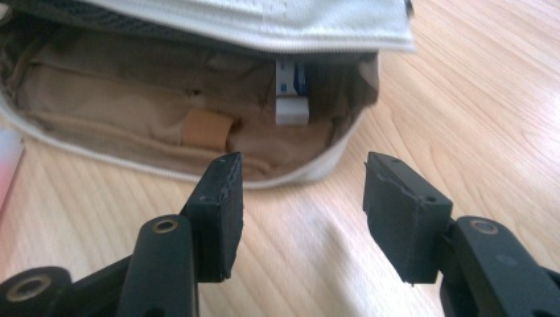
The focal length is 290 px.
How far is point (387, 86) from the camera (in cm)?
18.0
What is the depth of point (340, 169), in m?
0.15
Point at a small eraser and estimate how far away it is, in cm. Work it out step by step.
Pixel: (292, 107)
Edge pixels: (276, 111), (308, 111)
Span in pixels = 308 - 276 = 32 px
Actual span: about 1.6 cm
Depth = focal length * actual span / span in pixels = 290 * 1.6 / 32 = 14.5 cm
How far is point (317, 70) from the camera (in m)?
0.16
